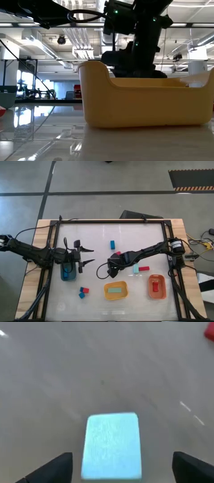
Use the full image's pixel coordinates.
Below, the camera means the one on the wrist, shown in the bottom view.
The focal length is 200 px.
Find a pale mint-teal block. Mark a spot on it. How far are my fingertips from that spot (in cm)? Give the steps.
Where the fingertips would meet: at (128, 462), depth: about 10.9 cm
Pale mint-teal block: at (112, 445), depth: about 11.4 cm
Forward = object depth - fingertip depth = 11.4 - 10.9 = 0.5 cm
Right of the fingertips: about -0.8 cm
Down from the fingertips: about -0.9 cm
Straight-line distance = sqrt(forward^2 + right^2 + down^2) = sqrt(0.5^2 + (-0.8)^2 + (-0.9)^2) = 1.3 cm
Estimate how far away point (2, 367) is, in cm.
13.1
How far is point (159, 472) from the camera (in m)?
0.127
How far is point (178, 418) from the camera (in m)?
0.122
